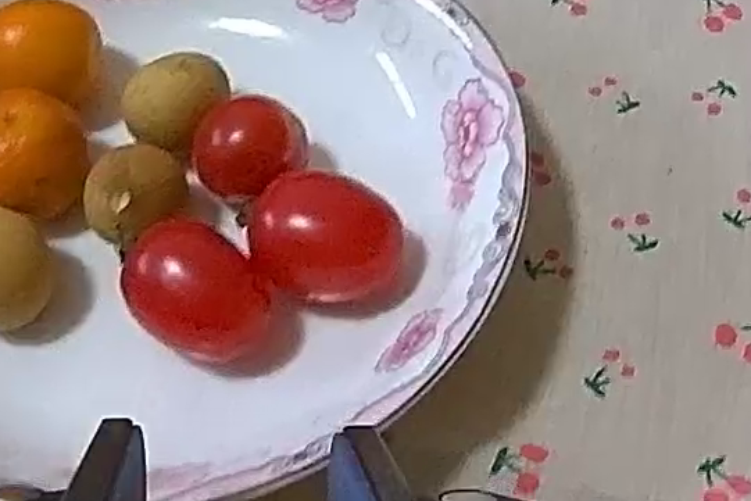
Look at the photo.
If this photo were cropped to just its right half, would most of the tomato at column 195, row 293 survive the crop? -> no
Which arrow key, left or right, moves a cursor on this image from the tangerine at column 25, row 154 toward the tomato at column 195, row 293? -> right
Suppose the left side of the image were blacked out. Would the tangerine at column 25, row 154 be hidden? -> yes
